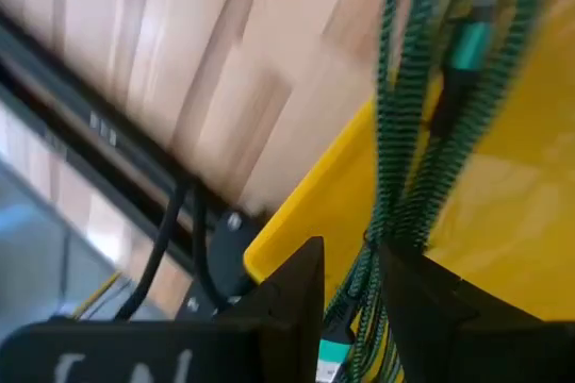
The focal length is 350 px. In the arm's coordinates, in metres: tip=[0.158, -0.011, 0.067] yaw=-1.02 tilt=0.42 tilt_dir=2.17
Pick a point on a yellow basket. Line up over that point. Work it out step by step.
Yellow basket: pixel (547, 229)
Where the gripper would land: (408, 176)
Offset right in the image ~ 0.067 m
Offset up in the image ~ -0.017 m
Image right, in the arm's axes = (cos(yaw), sin(yaw)) = (cos(-1.02), sin(-1.02)) = (0.523, -0.852)
Image up, in the arm's axes = (-sin(yaw), cos(yaw)) = (0.852, 0.523)
Move = offset right * image right + offset up * image up = 0.067 * (0.523, -0.852) + (-0.017) * (0.852, 0.523) = (0.021, -0.066) m
New position = tip + move = (0.158, -0.011) + (0.021, -0.066) = (0.179, -0.077) m
Length of the move = sqrt(0.021**2 + (-0.066)**2) = 0.069 m
Lined up already (within 0.02 m)? 0.069 >= 0.02, so no
